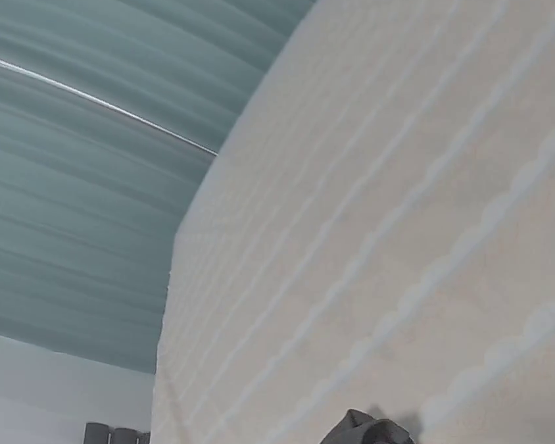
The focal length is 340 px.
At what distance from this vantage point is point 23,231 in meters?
1.683

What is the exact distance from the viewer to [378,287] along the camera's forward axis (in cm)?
26.5

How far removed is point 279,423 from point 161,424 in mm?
496

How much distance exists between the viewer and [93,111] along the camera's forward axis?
4.816 feet

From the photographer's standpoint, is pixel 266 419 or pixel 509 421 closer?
pixel 509 421

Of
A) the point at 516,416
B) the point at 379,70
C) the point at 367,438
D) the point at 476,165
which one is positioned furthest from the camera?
the point at 379,70

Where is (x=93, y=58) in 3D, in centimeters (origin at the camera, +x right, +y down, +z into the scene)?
(-76.7, -70.8, 135.8)

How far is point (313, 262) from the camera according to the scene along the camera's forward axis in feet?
1.218

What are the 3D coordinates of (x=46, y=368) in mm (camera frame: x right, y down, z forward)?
(-1578, 856, 1932)

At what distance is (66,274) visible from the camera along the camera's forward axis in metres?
1.865

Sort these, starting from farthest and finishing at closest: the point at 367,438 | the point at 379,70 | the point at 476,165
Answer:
the point at 379,70 > the point at 476,165 > the point at 367,438

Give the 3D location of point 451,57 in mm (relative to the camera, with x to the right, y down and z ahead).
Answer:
(164, -173, 311)

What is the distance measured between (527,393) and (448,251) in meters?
0.112

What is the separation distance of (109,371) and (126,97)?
5.915ft

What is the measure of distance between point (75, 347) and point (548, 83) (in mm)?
2691

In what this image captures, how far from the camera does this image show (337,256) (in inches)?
13.17

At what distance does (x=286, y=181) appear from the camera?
0.546 metres

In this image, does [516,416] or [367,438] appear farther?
[367,438]

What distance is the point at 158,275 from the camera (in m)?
1.959

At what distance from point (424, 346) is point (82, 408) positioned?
2385mm

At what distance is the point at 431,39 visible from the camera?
35.9 centimetres

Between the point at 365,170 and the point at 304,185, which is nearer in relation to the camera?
the point at 365,170

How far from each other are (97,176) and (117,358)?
137.6 centimetres
